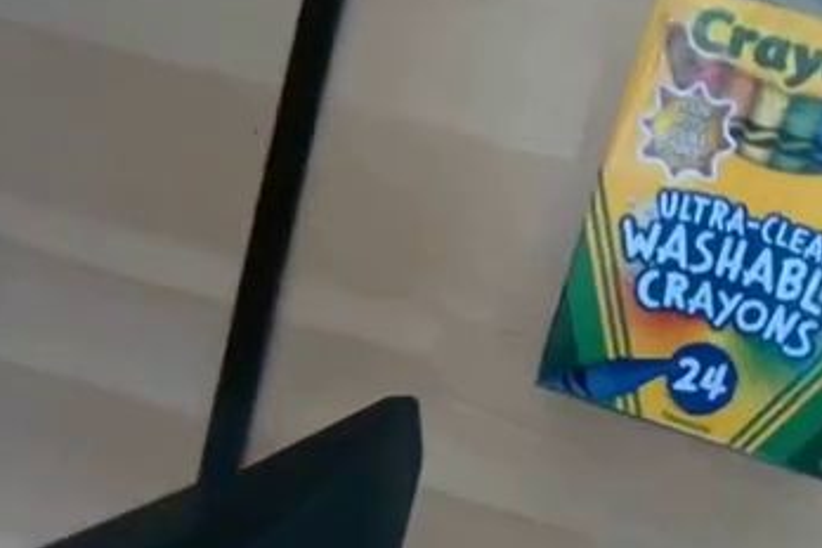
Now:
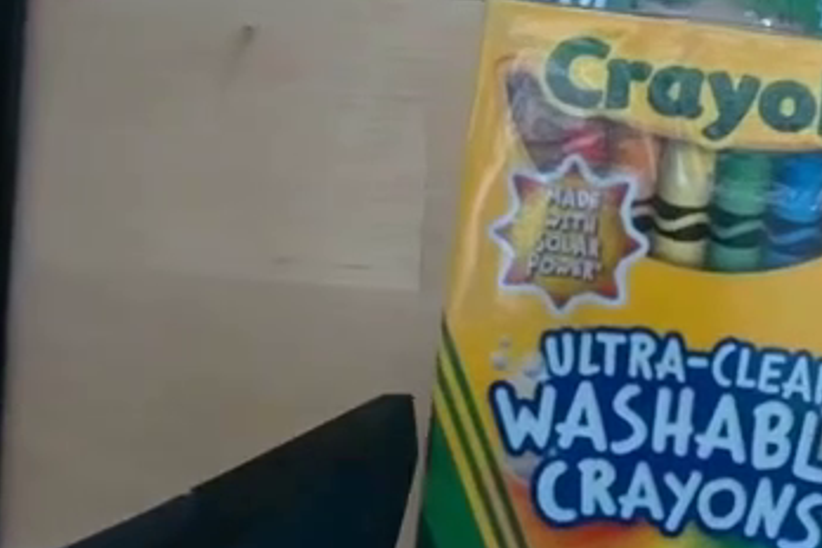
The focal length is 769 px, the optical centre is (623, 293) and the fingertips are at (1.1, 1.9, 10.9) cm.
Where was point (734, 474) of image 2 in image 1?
[762, 299]
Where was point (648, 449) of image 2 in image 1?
[712, 273]
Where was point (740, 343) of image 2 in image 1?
[782, 217]
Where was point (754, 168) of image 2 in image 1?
[812, 109]
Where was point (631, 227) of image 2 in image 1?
[727, 133]
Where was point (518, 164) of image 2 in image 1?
[664, 81]
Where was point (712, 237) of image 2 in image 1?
[777, 148]
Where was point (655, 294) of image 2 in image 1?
[734, 177]
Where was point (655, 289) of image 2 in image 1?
[735, 174]
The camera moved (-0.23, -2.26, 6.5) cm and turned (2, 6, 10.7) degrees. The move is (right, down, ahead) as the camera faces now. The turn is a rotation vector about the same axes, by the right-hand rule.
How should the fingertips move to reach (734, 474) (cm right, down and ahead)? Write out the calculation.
Same point in image 1: (762, 299)
Lens distortion: small
With the camera's turn undone = (762, 299) rotated by (-2, -6, -10.7) degrees = (682, 307)
Disparity in y = 307 - 474 = -167 px
Pixels from centre = 307 - 293 = 14 px
Depth = (focal length × move down - pixels from centre × move ahead) / disparity = (769 × (-2.26) - 14 × 6.5) / (-167) = (-1737.94 - 91) / (-167) = -1828.94 / (-167) = 11.0 cm
Right of the camera = (x - centre x) × depth / focal length = (734 - 623) × 11.0 / 769 = 1.6 cm
Down from the camera = (y - centre y) × depth / focal length = (474 - 293) × 11.0 / 769 = 2.6 cm
From the fingertips = (right, down, depth) - fingertips = (1.6, 2.6, 11.0) - (1.1, 1.9, 10.9) = (0.5, 0.7, 0.1) cm
If I closed now, would that point be between the fingertips? yes
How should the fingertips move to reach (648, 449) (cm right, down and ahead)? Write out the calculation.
Same point in image 1: (712, 273)
Lens distortion: small
With the camera's turn undone = (712, 273) rotated by (-2, -6, -10.7) degrees = (629, 291)
Disparity in y = 291 - 449 = -158 px
Pixels from centre = 291 - 293 = -2 px
Depth = (focal length × move down - pixels from centre × move ahead) / disparity = (769 × (-2.26) - (-2) × 6.5) / (-158) = (-1737.94 - (-13)) / (-158) = -1724.94 / (-158) = 10.9 cm
Right of the camera = (x - centre x) × depth / focal length = (648 - 623) × 10.9 / 769 = 0.4 cm
Down from the camera = (y - centre y) × depth / focal length = (449 - 293) × 10.9 / 769 = 2.2 cm
From the fingertips = (right, down, depth) - fingertips = (0.4, 2.2, 10.9) - (1.1, 1.9, 10.9) = (-0.7, 0.3, 0.0) cm
If I closed now, would that point be between the fingertips? yes
